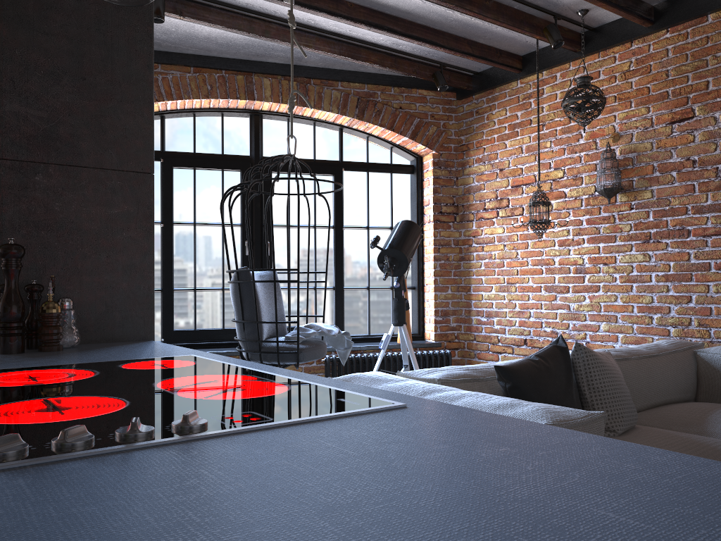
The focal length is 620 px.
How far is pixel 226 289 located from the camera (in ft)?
16.3

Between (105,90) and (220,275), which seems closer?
(105,90)

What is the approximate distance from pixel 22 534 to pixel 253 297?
2.89m

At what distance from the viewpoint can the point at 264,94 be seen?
480 cm

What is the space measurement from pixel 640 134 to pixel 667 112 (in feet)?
0.66

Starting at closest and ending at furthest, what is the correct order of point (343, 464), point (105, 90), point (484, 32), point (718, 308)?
point (343, 464), point (105, 90), point (718, 308), point (484, 32)

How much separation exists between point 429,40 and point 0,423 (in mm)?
3960

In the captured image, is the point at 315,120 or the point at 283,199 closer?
the point at 315,120

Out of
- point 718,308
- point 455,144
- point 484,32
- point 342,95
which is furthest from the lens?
point 455,144

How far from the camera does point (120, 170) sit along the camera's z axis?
183cm

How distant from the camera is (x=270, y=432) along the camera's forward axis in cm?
68

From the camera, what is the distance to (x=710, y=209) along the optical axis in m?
3.66

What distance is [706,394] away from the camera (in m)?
3.32

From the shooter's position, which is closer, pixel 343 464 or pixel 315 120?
pixel 343 464

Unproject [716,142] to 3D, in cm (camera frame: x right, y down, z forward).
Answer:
(207, -77, 363)

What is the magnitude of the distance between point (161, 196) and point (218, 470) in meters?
4.60

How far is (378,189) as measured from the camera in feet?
141

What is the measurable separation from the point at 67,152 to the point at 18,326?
518 mm

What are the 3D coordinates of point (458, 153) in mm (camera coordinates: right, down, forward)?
(915, -1138, 5860)

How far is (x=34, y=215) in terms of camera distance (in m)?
1.69

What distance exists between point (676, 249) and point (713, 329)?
0.52 meters

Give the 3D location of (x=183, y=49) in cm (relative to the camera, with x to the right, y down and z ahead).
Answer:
(-129, -164, 455)

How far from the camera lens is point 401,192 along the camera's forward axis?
141 feet
